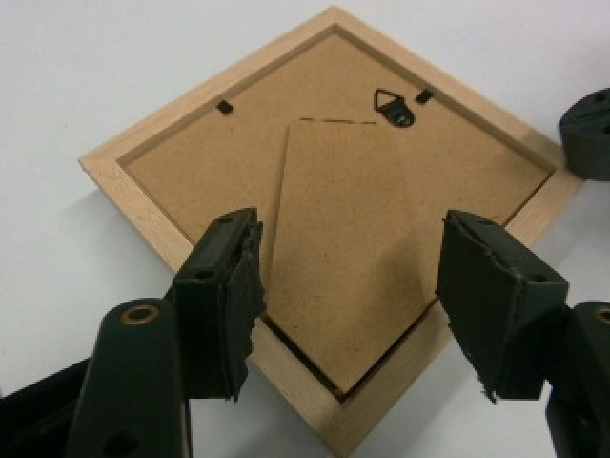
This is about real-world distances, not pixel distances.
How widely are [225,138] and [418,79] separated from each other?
0.074m

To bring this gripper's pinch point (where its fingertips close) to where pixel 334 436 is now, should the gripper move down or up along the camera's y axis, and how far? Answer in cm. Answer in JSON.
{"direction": "down", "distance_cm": 4.1}

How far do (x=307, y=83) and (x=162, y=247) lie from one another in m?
0.081

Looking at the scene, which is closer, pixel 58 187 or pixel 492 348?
pixel 492 348

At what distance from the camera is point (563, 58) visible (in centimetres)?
20.1

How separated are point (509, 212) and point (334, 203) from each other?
0.187 feet

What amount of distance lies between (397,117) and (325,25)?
53mm

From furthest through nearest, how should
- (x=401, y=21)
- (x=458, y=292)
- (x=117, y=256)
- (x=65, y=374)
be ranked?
(x=401, y=21) → (x=117, y=256) → (x=458, y=292) → (x=65, y=374)

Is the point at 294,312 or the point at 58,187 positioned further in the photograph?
the point at 58,187

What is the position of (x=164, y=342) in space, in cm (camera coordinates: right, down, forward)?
(-2.0, 1.7, 6.1)

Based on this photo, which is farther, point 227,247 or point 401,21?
point 401,21

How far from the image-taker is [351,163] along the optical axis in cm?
13.5

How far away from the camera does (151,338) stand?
62 millimetres

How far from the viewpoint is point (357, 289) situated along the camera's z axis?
0.107 m

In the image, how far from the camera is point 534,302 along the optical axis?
0.065 metres

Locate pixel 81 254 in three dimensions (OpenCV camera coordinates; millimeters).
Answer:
(-83, 10, 154)

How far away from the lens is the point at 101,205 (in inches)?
6.47

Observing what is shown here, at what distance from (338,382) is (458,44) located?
181 millimetres

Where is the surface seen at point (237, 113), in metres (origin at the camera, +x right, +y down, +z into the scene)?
(-0.024, -0.042, 0.151)

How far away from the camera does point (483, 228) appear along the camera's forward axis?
8.4 cm

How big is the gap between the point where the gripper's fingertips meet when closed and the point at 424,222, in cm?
2.5

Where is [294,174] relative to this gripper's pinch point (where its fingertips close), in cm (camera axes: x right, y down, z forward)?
(-1.5, -2.5, 1.9)

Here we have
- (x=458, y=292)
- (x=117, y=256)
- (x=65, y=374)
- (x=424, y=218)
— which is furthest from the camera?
(x=117, y=256)

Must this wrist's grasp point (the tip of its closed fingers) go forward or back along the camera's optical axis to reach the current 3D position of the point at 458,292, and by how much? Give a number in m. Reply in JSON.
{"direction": "back", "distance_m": 0.028}

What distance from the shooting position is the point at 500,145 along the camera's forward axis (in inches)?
5.54

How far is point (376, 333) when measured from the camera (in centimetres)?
10.8
